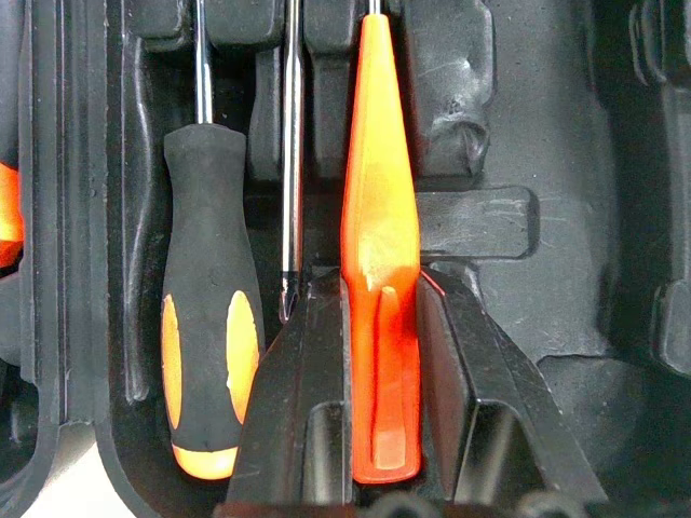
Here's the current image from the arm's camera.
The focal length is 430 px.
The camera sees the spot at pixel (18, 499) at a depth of 0.091 meters.
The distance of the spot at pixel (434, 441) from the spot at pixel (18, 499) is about 0.089 meters.
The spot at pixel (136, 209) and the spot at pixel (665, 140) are 0.120 meters apart.
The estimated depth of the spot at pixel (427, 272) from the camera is 0.094 meters.
